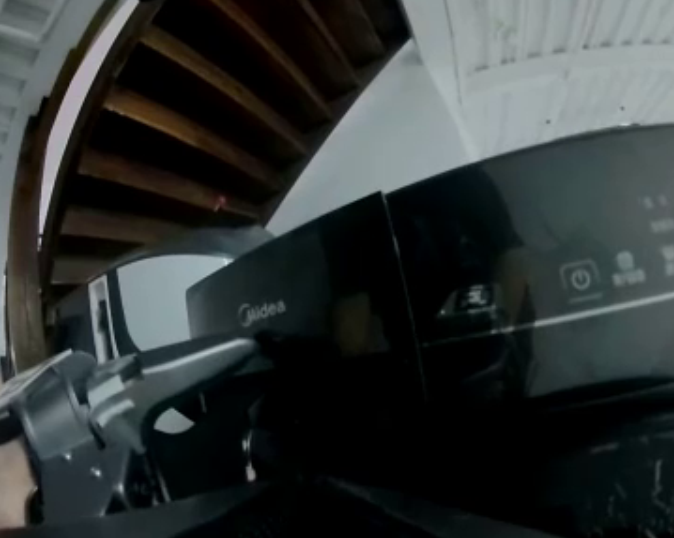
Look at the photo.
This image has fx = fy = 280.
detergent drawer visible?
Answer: yes
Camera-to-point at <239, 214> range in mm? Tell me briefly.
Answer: Maybe 729 mm.
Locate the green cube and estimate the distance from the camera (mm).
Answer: I'd need a view that shows the green cube, and this one doesn't.
